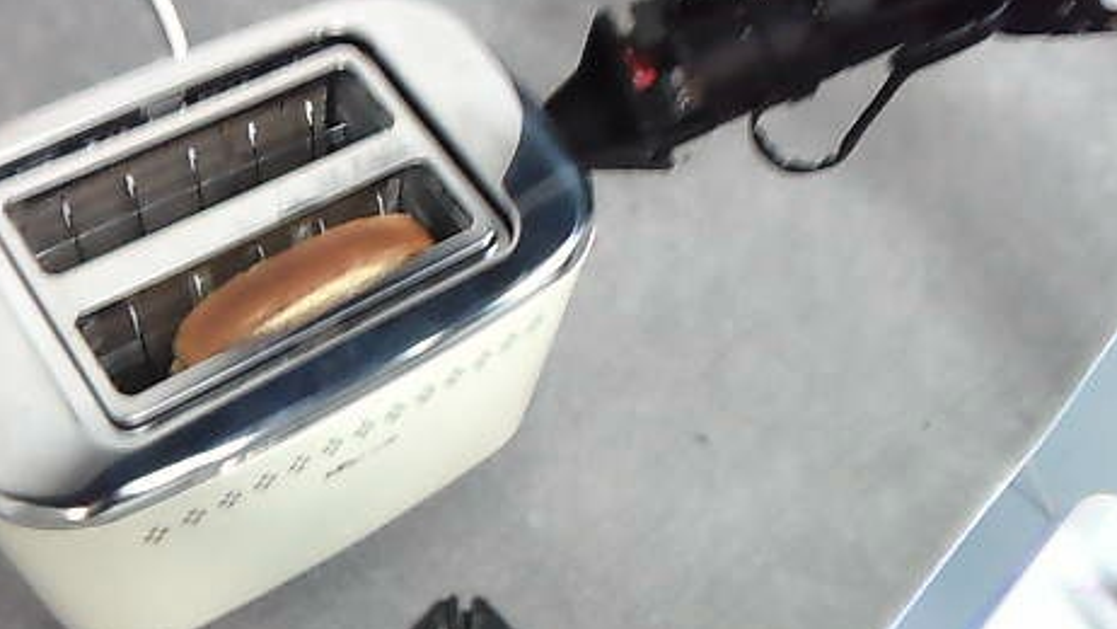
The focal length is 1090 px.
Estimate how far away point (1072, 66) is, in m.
0.736
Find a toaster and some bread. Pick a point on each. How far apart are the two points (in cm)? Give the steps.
Toaster: at (32, 264), depth ~ 36.7 cm
Bread: at (284, 291), depth ~ 36.9 cm
Gap across the image ~ 8.3 cm
Depth gap = 36.9 - 36.7 = 0.2 cm
Straight-line distance = sqrt(gap across the image**2 + depth gap**2) = sqrt(8.3**2 + 0.2**2) = 8.3 cm
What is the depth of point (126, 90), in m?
0.405
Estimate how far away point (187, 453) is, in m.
0.344
